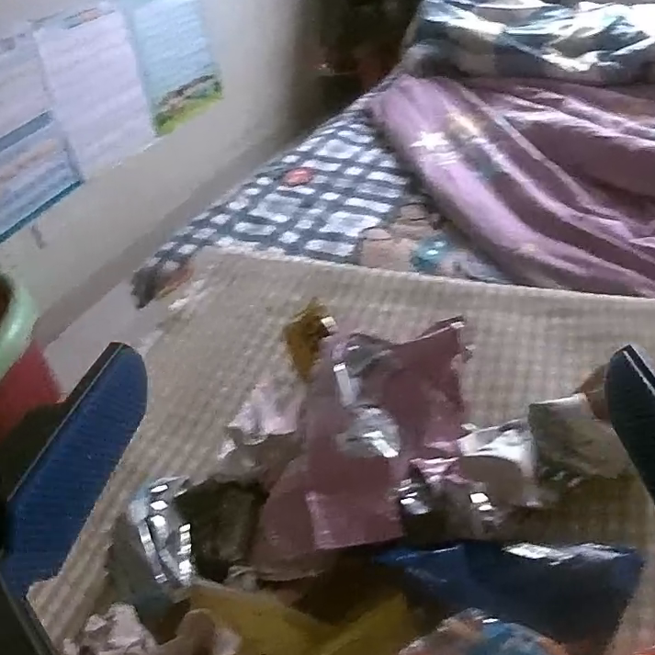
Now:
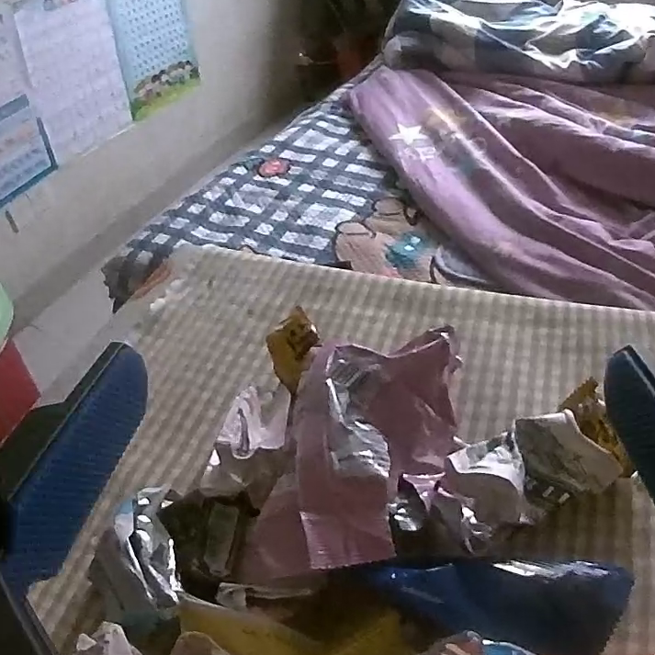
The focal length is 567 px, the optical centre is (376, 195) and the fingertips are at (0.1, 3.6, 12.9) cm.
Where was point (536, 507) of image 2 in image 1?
[546, 491]
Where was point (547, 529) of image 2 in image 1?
[558, 512]
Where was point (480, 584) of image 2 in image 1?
[487, 566]
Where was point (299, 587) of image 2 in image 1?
[308, 568]
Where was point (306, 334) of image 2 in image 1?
[321, 326]
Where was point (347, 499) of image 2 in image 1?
[354, 479]
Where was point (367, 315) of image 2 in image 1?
[383, 309]
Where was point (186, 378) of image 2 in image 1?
[204, 372]
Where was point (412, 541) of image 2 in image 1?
[421, 525]
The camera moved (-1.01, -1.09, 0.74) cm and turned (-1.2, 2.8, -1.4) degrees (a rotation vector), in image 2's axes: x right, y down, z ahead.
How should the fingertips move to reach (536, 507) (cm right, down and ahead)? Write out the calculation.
Match in image 1: (546, 491)
Lens distortion: too large to triangulate
Depth ≈ 22.7 cm
Right of the camera ≈ 7.4 cm
Down from the camera ≈ 14.5 cm
From the fingertips = (right, down, depth) − fingertips = (7.4, 14.5, 22.7) − (0.1, 3.6, 12.9) = (7.3, 10.9, 9.8) cm
Would closing now pinch that exact spot? no
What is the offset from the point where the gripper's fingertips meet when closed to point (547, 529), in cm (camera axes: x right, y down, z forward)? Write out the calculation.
Match in image 1: (558, 512)
Lens distortion: too large to triangulate
Depth ≈ 23.9 cm
Right of the camera ≈ 8.6 cm
Down from the camera ≈ 16.8 cm
From the fingertips = (right, down, depth) − fingertips = (8.6, 16.8, 23.9) − (0.1, 3.6, 12.9) = (8.5, 13.2, 11.0) cm
Would closing now pinch that exact spot? no
